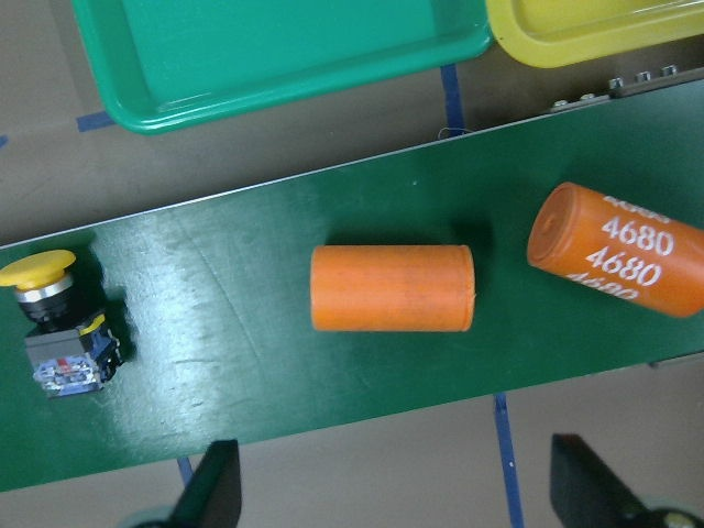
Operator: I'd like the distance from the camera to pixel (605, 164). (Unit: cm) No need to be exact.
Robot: It's about 27 centimeters away.
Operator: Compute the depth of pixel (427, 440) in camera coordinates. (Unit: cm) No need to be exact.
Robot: Around 38 centimeters.
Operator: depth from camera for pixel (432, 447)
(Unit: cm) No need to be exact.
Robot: It's roughly 39 centimeters from the lens.
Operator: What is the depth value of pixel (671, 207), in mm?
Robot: 275 millimeters or so.
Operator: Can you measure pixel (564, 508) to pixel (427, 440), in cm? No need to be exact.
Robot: About 26 centimeters.
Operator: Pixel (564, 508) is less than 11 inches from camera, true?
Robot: Yep.
